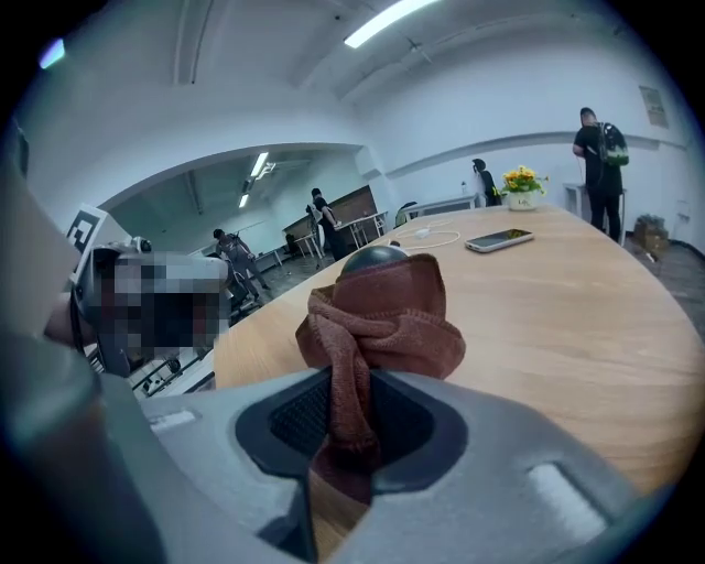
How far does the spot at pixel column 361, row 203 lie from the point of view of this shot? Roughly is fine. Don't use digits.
three hundred sixty-six centimetres

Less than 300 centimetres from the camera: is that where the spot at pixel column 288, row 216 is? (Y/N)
N

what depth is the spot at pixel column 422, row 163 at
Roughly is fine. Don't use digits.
two hundred forty-one centimetres

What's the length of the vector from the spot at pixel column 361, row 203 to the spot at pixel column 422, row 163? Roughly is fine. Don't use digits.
one hundred sixty-two centimetres

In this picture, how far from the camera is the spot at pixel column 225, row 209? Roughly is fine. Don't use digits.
four hundred seventy-three centimetres

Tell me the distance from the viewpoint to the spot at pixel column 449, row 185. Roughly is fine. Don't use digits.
two hundred thirty-five centimetres

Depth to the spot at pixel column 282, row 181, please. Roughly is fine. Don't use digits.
four hundred ninety-one centimetres

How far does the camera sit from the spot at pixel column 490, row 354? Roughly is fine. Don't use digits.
twelve centimetres

